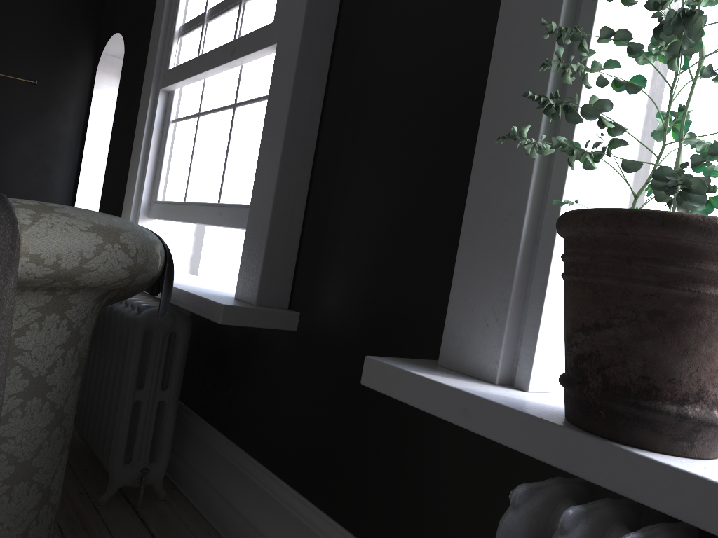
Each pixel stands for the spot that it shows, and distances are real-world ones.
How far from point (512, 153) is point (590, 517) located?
760 mm

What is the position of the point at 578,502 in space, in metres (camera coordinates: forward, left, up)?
(1.01, -0.36, -0.36)

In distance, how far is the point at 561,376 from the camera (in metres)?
1.04

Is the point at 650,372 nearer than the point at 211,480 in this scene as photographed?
Yes

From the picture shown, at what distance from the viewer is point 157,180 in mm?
3475

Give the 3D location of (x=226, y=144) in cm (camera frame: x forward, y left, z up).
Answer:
(285, 61, 63)

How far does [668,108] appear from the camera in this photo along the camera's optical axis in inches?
39.9

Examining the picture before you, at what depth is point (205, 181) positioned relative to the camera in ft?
9.81

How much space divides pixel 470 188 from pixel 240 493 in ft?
5.05

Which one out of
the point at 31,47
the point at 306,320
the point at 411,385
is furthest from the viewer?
the point at 31,47

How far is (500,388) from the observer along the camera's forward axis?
126 centimetres

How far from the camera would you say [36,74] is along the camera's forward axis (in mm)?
5113

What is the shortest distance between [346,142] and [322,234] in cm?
32

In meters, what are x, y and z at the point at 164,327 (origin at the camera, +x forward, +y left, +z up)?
(2.50, 0.78, -0.19)

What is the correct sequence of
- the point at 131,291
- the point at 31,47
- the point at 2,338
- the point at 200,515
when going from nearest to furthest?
the point at 2,338 < the point at 131,291 < the point at 200,515 < the point at 31,47

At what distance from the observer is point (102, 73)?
532 cm

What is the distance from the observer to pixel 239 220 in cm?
257

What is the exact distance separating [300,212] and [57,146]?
154 inches

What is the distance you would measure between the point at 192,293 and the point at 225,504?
0.84 meters

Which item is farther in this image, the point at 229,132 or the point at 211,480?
the point at 229,132

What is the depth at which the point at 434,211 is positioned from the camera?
1.72 meters

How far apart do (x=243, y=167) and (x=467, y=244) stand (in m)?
1.51
